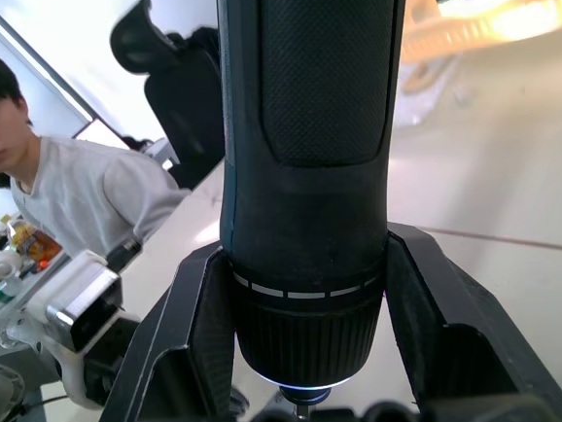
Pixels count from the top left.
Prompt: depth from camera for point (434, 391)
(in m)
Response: That's 0.065 meters.

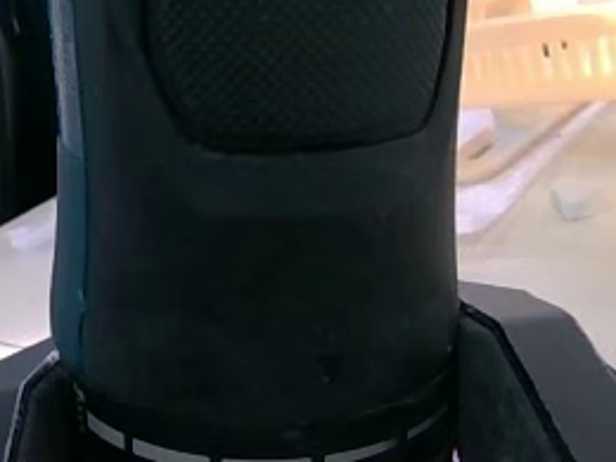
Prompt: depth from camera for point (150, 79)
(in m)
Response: That's 0.068 meters.

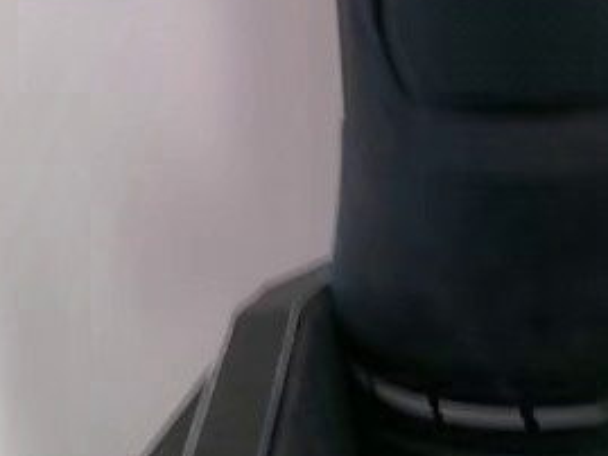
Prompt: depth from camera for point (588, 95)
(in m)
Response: That's 0.067 meters.

